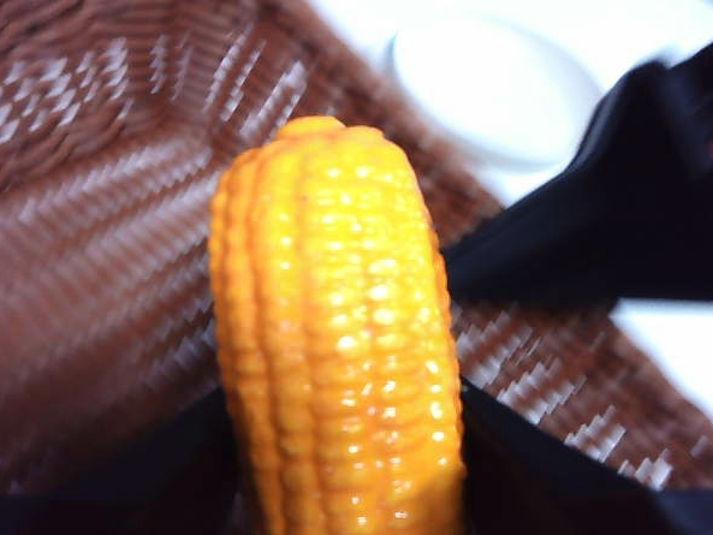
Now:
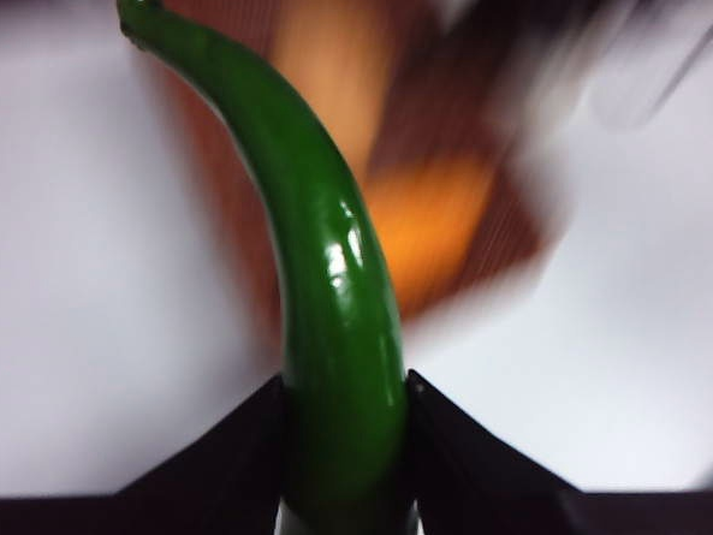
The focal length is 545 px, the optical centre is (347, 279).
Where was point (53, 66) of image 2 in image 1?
out of view
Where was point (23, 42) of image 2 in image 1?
out of view
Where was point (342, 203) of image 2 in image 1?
moved
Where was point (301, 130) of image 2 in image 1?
moved
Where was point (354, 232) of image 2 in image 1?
moved
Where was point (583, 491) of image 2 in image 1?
on the gripper
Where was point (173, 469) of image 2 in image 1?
on the gripper
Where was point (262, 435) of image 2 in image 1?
on the gripper
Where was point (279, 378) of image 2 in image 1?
moved
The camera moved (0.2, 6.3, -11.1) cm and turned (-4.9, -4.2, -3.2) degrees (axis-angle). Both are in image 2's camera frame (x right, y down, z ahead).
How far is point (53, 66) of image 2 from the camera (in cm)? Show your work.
Same point in image 1: out of view, so can't triangulate
Estimated depth ≈ 44.0 cm
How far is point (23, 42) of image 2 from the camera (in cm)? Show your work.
Same point in image 1: out of view, so can't triangulate
Estimated depth ≈ 44.2 cm
